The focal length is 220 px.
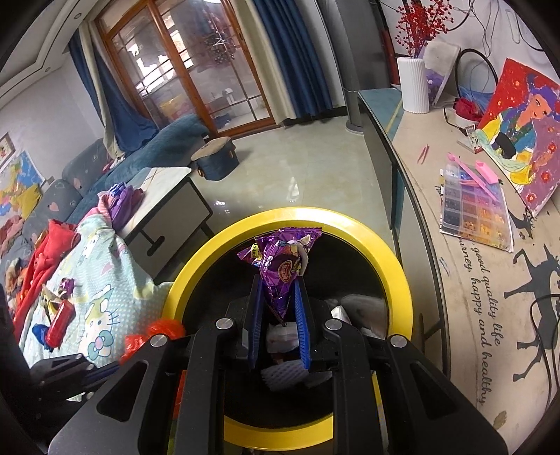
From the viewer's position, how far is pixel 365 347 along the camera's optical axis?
2.67 inches

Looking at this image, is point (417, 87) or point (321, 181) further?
point (321, 181)

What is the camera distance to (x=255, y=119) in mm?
2125

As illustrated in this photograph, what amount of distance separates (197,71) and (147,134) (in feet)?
2.952

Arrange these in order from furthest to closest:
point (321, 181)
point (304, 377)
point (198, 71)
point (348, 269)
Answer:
point (198, 71) > point (321, 181) > point (304, 377) > point (348, 269)

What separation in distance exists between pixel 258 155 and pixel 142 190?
1.011 metres

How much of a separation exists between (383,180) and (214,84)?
6.998 feet

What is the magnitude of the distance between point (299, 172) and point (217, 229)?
603mm

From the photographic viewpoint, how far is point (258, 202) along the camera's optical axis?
1219 millimetres

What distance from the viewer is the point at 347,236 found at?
229 mm

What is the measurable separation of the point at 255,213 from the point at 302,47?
138.3cm

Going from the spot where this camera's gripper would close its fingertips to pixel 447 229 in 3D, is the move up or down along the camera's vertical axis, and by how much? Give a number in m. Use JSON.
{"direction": "up", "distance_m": 0.037}

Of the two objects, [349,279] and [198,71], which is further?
[198,71]

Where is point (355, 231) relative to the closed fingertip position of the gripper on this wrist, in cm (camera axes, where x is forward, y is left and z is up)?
(9.1, -8.1, 3.5)

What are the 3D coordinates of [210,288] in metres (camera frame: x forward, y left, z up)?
(0.277, 0.093, -0.081)

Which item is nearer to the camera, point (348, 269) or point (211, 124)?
point (348, 269)

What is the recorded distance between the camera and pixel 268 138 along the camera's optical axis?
1.833m

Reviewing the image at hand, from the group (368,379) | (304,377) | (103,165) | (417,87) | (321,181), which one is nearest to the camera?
(368,379)

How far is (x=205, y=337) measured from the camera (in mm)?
68

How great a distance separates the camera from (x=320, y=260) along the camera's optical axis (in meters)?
0.274

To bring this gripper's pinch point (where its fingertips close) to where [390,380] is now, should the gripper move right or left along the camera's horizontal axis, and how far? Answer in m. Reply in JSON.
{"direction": "right", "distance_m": 0.037}

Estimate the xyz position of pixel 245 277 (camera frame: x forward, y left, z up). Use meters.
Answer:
(0.302, 0.047, -0.068)

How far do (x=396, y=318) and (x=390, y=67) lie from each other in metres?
1.661

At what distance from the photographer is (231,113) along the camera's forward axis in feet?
7.002

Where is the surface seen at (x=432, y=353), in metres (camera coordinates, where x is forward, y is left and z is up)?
(0.214, -0.225, -0.181)

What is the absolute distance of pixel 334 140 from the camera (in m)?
1.445

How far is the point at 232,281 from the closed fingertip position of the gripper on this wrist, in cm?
18.2
